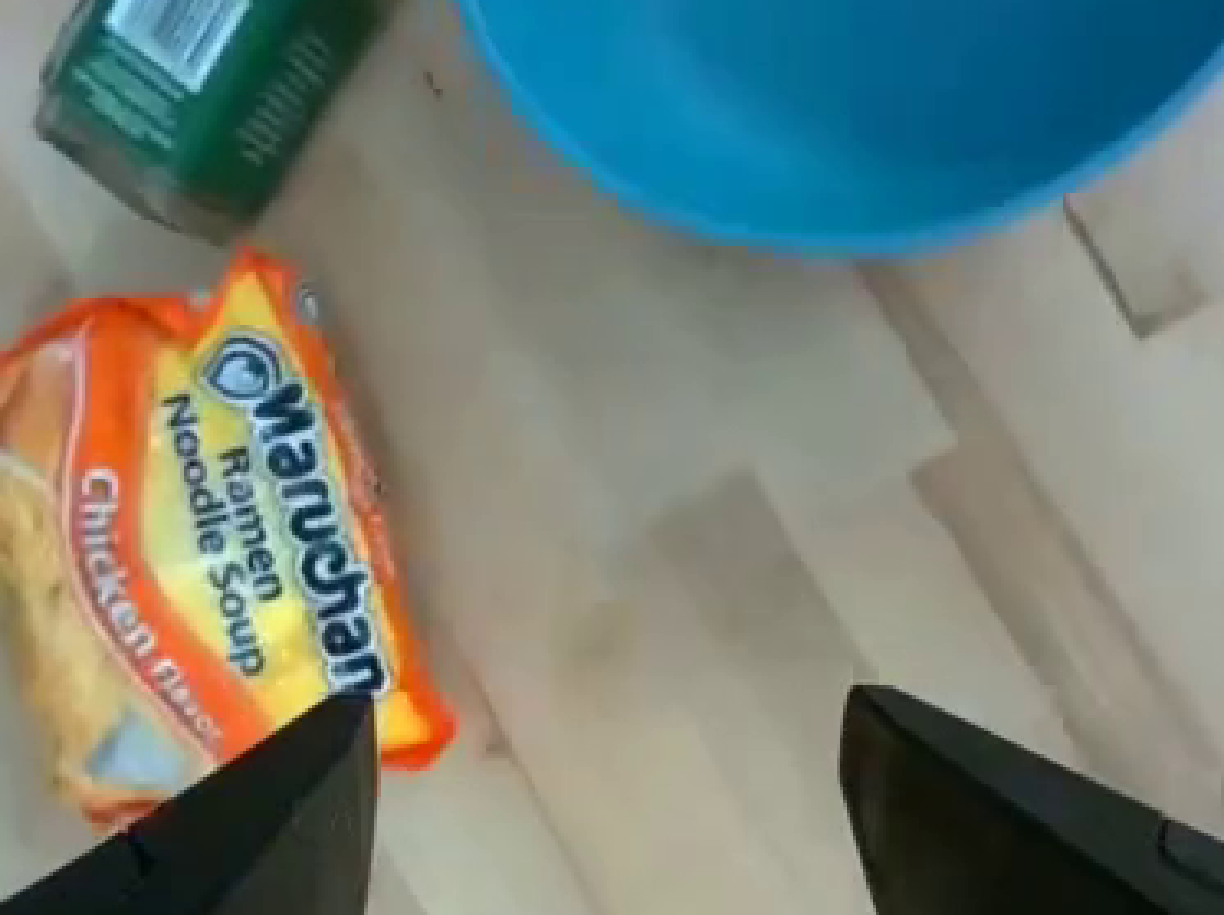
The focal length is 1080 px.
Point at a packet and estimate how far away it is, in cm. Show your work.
Position in the image: (178, 559)
Endpoints: (0, 607), (375, 487)
Apparent span = √((375 − 0)² + (607 − 487)²) = 394 px
True span ≈ 9.8 cm
Depth = focal length × true span ÷ apparent span = 1080 × 9.8 ÷ 394 = 26.9 cm
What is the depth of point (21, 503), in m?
0.26
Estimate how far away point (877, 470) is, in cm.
25.3
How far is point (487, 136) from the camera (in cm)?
26.7
